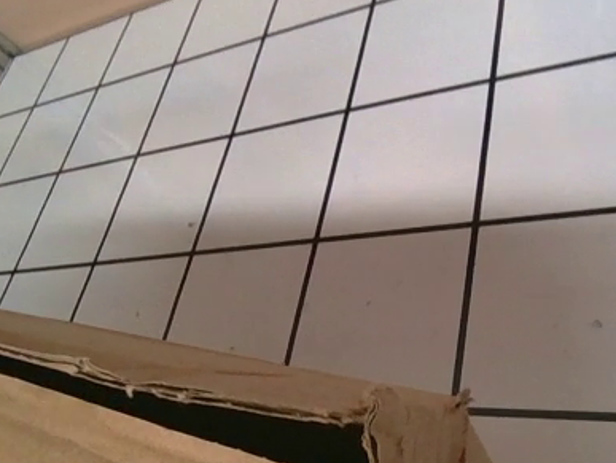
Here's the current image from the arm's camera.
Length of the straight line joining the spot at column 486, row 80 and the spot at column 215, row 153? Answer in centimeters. 20.6
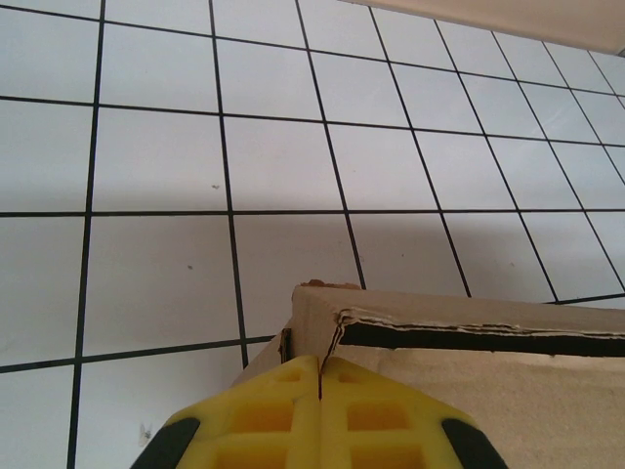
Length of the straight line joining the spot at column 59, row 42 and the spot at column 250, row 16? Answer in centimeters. 18.8
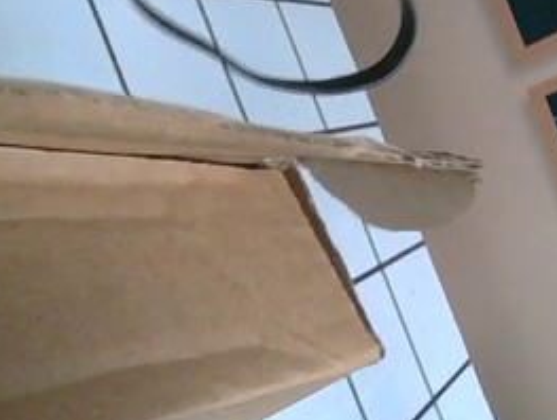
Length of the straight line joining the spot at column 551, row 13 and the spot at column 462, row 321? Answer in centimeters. 25.8
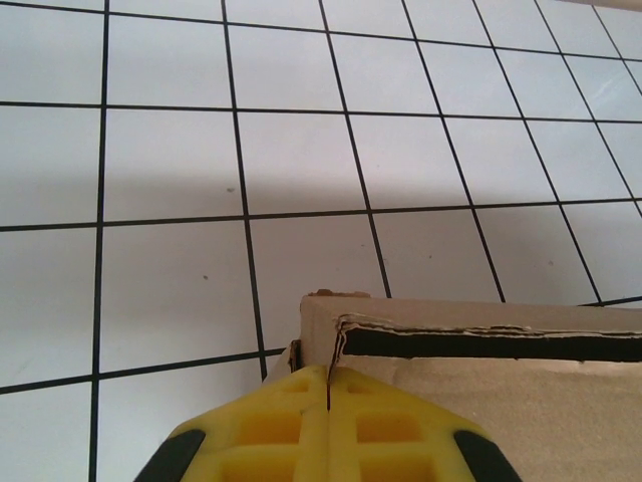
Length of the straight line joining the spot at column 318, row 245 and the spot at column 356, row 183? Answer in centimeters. 6.8
